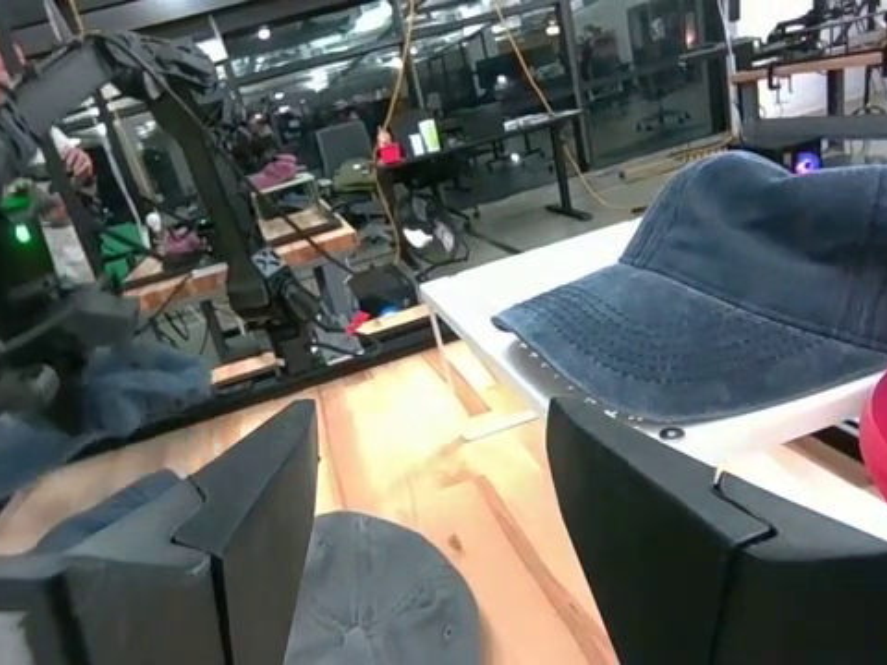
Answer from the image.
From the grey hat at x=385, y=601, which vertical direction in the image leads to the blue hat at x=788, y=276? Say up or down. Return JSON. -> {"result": "up"}
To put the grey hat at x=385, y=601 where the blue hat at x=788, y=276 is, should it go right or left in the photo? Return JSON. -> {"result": "right"}
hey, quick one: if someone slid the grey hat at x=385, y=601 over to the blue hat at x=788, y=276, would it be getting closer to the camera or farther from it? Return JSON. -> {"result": "closer"}
